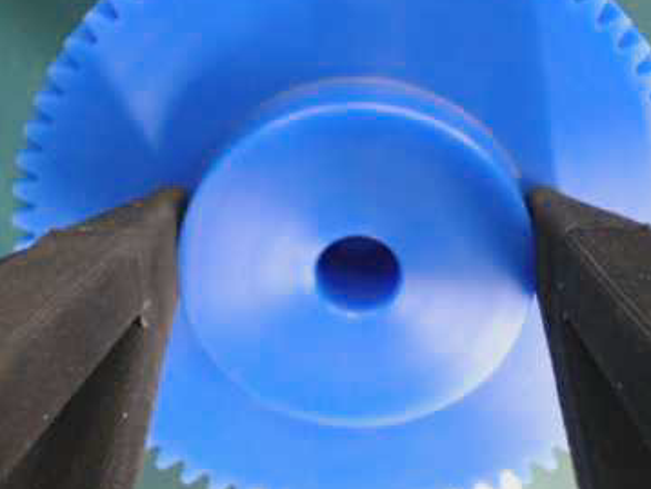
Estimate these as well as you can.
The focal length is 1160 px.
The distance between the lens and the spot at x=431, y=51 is sixteen centimetres.
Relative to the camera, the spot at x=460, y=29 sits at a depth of sixteen centimetres.
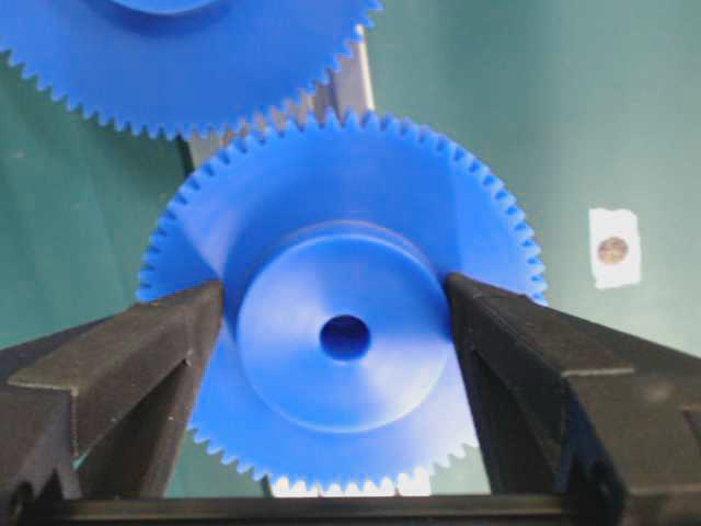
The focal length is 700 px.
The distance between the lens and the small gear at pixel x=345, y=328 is fifteen centimetres.
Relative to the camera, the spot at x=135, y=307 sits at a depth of thirteen centimetres.
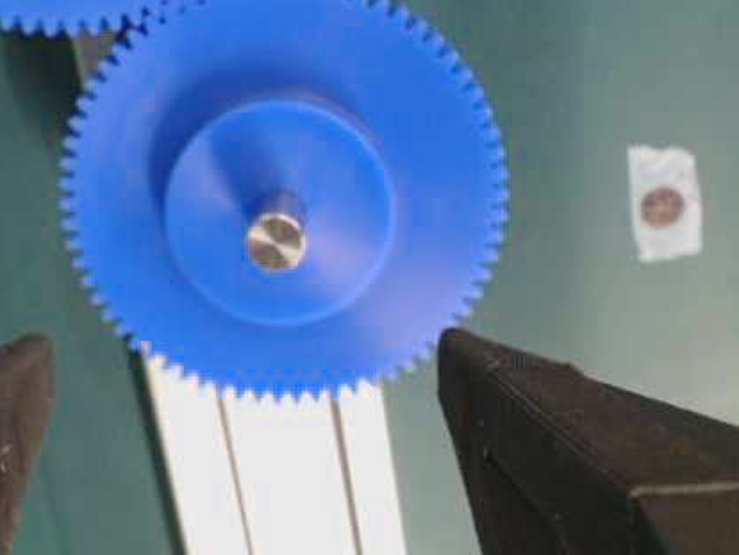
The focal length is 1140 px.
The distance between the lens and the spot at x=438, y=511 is thirty-seven centimetres.
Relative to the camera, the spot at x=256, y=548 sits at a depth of thirty-six centimetres.
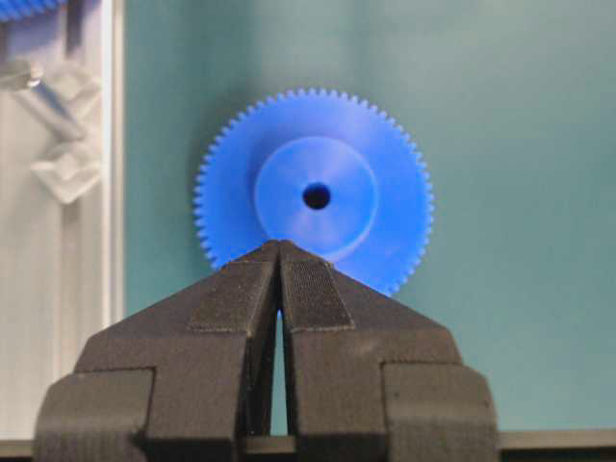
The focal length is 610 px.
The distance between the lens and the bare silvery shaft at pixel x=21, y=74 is twenty-one centimetres.
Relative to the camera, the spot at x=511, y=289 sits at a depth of twenty-eight centimetres.
